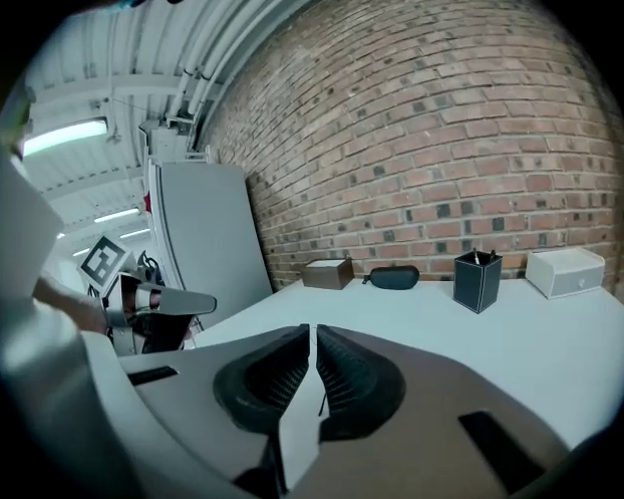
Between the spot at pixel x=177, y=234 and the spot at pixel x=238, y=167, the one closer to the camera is the spot at pixel x=177, y=234.
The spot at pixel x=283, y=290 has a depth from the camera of 70 centimetres.
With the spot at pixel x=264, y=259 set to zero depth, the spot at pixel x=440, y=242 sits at -68 centimetres.
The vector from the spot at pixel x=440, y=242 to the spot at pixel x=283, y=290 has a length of 67 centimetres.
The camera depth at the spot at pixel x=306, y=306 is 51 centimetres.
